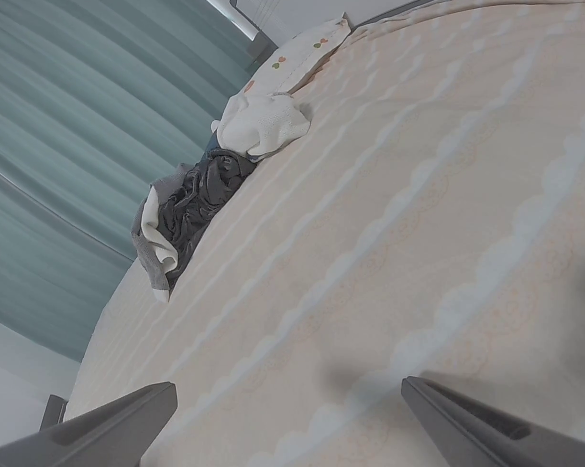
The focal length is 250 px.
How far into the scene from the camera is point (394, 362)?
0.10 meters

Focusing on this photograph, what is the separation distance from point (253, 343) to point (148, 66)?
1.72 m

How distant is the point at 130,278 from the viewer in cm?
105.7

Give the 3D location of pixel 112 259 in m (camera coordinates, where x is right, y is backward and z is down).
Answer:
(-1.396, -1.645, 0.172)

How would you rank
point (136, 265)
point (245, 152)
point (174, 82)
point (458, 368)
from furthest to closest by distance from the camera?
point (174, 82)
point (136, 265)
point (245, 152)
point (458, 368)

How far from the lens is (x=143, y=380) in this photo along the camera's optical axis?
0.977 feet

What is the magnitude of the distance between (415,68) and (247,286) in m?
0.33

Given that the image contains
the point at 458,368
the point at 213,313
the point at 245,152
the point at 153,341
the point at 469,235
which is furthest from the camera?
the point at 245,152

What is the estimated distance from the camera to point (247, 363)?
17.5cm

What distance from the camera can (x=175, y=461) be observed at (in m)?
0.15

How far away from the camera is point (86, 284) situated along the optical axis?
164.6 centimetres

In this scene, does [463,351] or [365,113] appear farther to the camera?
[365,113]

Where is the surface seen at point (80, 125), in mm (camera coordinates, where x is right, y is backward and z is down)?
(-1312, -1200, -722)

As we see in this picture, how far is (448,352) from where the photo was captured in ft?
0.29

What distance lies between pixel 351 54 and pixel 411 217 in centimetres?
54.4

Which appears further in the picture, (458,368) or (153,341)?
(153,341)

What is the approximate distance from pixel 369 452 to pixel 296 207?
0.22m

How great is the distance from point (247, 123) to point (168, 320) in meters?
0.35

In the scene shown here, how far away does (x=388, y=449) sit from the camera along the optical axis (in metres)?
0.08

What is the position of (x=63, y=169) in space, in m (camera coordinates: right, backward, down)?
(-1.510, -1.265, -0.472)

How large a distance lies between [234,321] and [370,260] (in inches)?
5.61

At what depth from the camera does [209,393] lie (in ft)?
0.60
